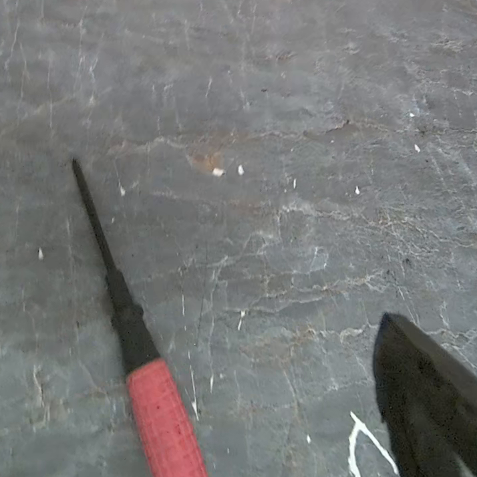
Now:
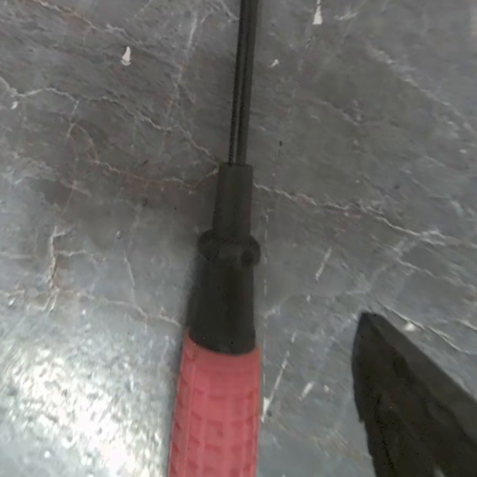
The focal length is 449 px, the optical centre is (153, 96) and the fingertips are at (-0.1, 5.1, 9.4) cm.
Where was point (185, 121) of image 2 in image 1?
[81, 270]
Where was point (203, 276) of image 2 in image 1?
[121, 343]
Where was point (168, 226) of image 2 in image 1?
[95, 330]
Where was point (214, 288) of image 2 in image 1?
[128, 340]
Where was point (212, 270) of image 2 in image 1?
[123, 333]
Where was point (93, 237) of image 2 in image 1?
[58, 360]
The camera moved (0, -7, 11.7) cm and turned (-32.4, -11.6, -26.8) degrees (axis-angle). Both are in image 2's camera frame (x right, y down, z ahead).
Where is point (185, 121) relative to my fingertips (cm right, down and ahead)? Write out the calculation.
Same point in image 1: (81, 270)
Lens distortion: small, but non-square pixels can throw off triangulation
Depth by eye ≈ 12.3 cm
Right of the camera = (x - centre x) * depth / focal length = (185 - 153) * 12.3 / 449 = 0.9 cm
Down from the camera = (y - centre y) * depth / focal length = (121 - 96) * 12.3 / 449 = 0.7 cm
Offset = (right, down, depth) - fingertips = (0.9, 0.7, 12.3) - (-0.1, 5.1, 9.4) = (1.0, -4.4, 2.9) cm
Between the fingers? no
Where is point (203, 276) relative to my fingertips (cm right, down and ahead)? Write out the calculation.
Same point in image 1: (121, 343)
Lens distortion: small
Without the rotation = (121, 343) rotated by (32.4, 11.6, 26.8) degrees = (170, 60)
Disparity in y = 60 - 276 = -216 px
Pixels from centre = 60 - 96 = -36 px
Depth = (focal length * move down - pixels from centre * move ahead) / disparity = (449 * (-7) - (-36) * 11.7) / (-216) = (-3143 - (-421.2)) / (-216) = -2721.8 / (-216) = 12.6 cm
Right of the camera ≈ 1.4 cm
Down from the camera ≈ 4.7 cm
Offset = (right, down, depth) - fingertips = (1.4, 4.7, 12.6) - (-0.1, 5.1, 9.4) = (1.5, -0.4, 3.2) cm
Between the fingers? no
